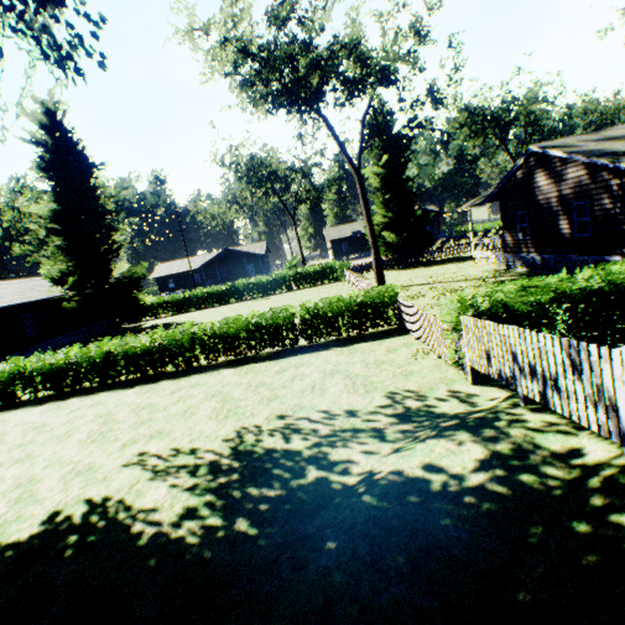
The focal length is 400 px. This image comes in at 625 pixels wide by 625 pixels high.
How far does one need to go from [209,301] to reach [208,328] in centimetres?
2621

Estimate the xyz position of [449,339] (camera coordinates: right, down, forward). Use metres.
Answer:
(3.58, 0.73, 10.64)

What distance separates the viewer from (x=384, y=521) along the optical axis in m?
5.29

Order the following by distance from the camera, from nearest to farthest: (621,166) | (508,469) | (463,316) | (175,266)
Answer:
(508,469)
(463,316)
(621,166)
(175,266)

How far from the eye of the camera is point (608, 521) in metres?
4.19

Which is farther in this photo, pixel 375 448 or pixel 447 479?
pixel 375 448

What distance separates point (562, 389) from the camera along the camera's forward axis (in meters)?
6.15

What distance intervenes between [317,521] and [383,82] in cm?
2922

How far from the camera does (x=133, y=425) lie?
11657 millimetres

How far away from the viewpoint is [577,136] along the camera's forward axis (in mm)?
20877

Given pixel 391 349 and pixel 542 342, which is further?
pixel 391 349

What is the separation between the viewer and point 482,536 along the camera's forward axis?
4.67 m

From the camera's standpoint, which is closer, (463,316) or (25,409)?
(463,316)

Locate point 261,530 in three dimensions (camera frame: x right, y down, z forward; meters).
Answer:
(-0.80, 3.43, 6.08)

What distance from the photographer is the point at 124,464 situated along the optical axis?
30.0 ft

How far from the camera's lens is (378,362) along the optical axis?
13.2m

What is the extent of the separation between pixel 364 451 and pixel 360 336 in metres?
9.46

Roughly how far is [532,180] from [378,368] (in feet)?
54.1

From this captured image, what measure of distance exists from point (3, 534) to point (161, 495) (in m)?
3.11

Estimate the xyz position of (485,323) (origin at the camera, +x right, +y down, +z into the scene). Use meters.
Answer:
(3.55, 0.24, 8.43)

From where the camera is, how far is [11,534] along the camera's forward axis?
7.11 m

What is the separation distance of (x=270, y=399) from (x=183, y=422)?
8.49 feet

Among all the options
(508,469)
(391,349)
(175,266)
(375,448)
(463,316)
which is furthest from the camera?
(175,266)
